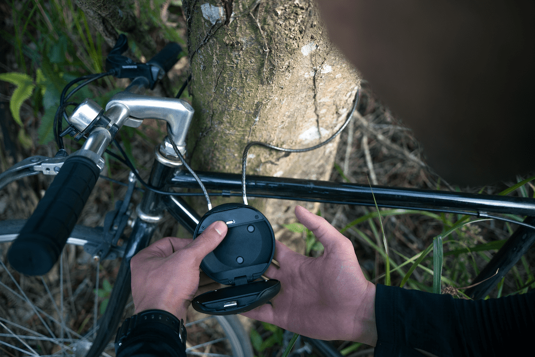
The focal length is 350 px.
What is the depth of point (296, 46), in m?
0.416
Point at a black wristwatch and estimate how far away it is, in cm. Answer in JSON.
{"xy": [148, 319], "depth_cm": 38.0}
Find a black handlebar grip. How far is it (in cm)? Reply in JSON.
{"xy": [53, 217], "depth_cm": 28.9}
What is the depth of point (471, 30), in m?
0.288
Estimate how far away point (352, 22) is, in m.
0.291
